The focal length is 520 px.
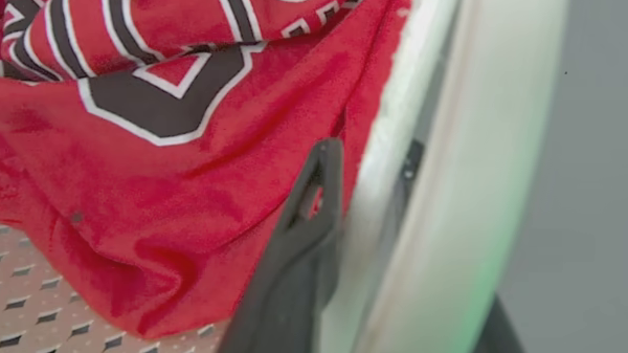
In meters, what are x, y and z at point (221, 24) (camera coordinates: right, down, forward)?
(-0.032, -0.053, 0.178)

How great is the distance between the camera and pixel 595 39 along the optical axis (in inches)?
15.13

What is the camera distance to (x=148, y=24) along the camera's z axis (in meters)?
0.18

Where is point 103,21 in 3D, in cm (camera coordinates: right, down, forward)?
(-7.2, -5.3, 17.8)

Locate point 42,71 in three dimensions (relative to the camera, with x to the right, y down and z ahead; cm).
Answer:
(-9.9, -3.9, 19.4)

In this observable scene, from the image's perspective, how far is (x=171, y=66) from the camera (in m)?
0.19

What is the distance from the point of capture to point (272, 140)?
195 mm

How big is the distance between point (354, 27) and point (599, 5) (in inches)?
11.65

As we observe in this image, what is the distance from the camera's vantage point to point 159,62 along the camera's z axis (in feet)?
0.63

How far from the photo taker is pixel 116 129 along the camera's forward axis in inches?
7.44

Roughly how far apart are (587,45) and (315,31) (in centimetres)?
29.2

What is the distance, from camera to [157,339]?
20.5 cm

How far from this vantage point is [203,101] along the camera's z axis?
190 mm

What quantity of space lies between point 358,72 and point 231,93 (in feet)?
0.16

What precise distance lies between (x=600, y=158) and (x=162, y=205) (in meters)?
0.34

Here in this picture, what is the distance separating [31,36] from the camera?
0.613ft
